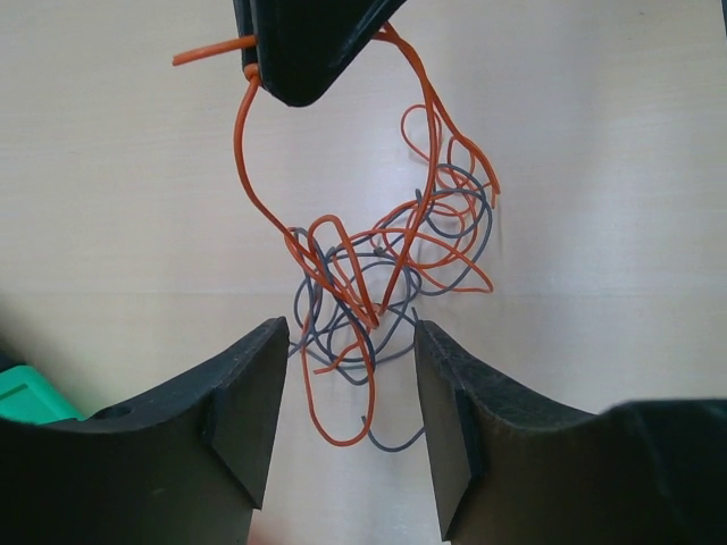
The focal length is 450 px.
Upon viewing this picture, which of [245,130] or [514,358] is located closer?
[514,358]

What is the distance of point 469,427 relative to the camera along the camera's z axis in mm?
71

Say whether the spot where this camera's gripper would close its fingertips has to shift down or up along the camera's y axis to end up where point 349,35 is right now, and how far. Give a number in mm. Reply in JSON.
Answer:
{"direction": "up", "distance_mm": 67}

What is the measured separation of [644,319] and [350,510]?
0.19 m

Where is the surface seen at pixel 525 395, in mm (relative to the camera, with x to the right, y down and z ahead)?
(30, 22, 83)

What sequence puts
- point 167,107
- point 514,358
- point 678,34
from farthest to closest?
point 167,107 → point 678,34 → point 514,358

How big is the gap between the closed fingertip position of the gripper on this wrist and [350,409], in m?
0.12

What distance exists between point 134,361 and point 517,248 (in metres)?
0.26

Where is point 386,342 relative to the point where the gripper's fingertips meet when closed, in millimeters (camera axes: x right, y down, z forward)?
(18, 21, 114)

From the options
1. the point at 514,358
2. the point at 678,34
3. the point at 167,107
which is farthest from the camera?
the point at 167,107

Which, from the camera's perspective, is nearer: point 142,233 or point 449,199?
point 449,199

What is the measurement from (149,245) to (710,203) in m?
0.35

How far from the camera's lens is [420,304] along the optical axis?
26.4 cm

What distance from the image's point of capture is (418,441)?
24.7cm

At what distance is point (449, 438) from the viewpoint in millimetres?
87

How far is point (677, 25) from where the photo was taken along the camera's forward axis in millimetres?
269

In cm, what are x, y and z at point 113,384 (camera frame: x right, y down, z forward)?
(-16.9, 7.0, 29.3)

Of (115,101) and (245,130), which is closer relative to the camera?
(245,130)

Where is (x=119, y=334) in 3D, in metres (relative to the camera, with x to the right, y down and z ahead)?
(-0.168, 0.038, 0.300)

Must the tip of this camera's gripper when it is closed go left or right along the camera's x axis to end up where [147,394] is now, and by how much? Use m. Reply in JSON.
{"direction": "left", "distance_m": 0.037}

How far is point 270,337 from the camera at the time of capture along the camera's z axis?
0.406ft

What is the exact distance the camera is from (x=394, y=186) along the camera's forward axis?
284 millimetres

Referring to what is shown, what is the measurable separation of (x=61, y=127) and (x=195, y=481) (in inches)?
15.31

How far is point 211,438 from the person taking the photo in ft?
0.25

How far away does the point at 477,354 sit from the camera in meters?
0.25

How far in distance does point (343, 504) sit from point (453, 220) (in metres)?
0.18

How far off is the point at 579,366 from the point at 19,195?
419 mm
